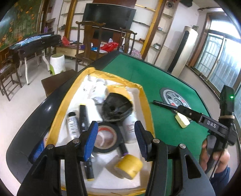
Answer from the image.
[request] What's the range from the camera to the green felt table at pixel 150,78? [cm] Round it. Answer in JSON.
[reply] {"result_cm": 47}
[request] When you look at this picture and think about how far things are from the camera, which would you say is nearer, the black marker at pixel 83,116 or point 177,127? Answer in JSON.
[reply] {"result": "black marker at pixel 83,116"}
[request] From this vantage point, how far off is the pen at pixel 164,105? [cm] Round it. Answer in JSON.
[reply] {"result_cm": 30}
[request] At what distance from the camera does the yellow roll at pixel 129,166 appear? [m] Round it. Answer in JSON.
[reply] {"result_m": 0.11}
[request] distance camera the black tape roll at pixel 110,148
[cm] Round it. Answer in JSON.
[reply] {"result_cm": 14}
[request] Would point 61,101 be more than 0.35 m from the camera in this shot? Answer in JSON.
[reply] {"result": false}
